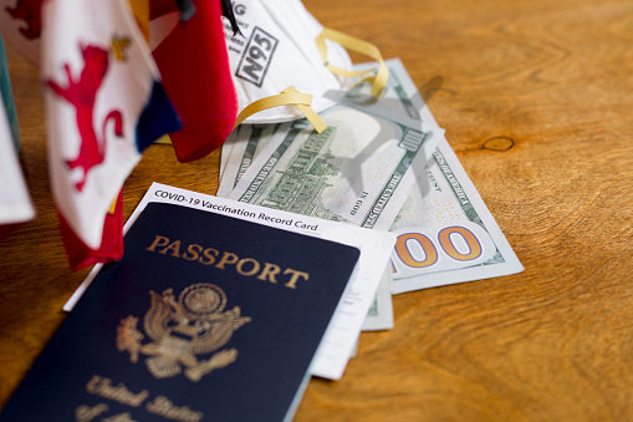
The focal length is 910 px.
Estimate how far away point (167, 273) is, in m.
0.333
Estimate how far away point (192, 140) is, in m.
0.345
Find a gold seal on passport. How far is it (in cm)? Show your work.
Pixel: (183, 332)
Endpoints: (117, 347), (248, 316)
Size in the image = sqrt((248 - 117)^2 + (347 - 316)^2) = 135 px
Real size ≈ 4.7 cm
Depth = focal length * real size / size in the image = 910 * 4.7 / 135 = 31.7 cm
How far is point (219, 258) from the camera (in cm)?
33.7
